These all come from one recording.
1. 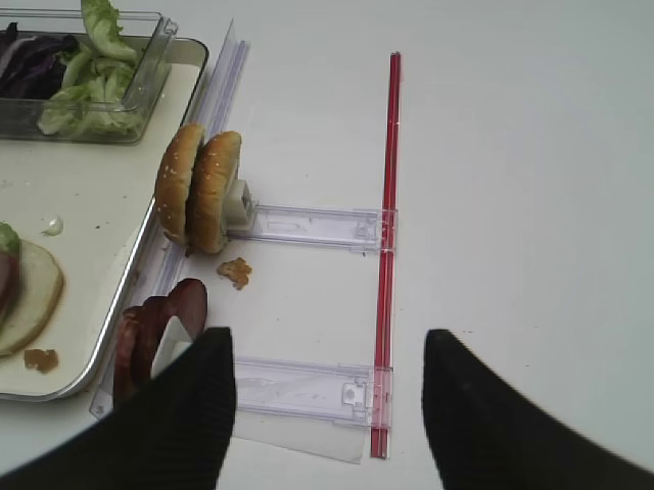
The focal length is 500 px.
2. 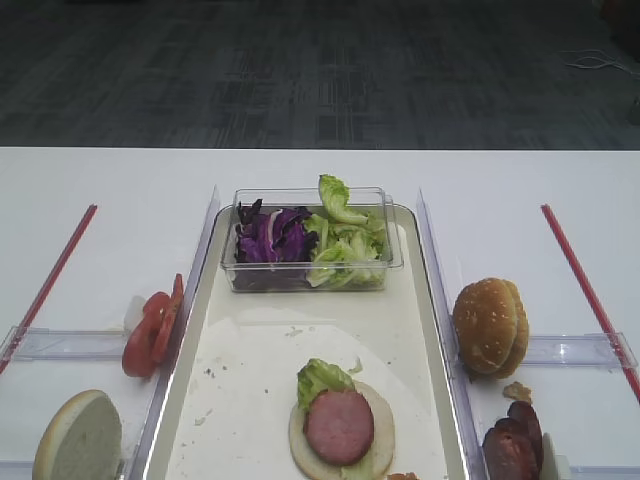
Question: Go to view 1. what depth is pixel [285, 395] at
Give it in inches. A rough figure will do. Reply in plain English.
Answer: About 13 in from the camera.

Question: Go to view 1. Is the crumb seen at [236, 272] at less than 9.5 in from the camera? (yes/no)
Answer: no

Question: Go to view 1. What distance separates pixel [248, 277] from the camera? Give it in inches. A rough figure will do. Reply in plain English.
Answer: Roughly 14 in.

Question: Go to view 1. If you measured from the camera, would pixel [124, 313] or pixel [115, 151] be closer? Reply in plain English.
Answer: The nearer one is pixel [124, 313].

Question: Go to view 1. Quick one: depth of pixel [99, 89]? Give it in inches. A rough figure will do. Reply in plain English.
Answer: Its depth is about 17 in.

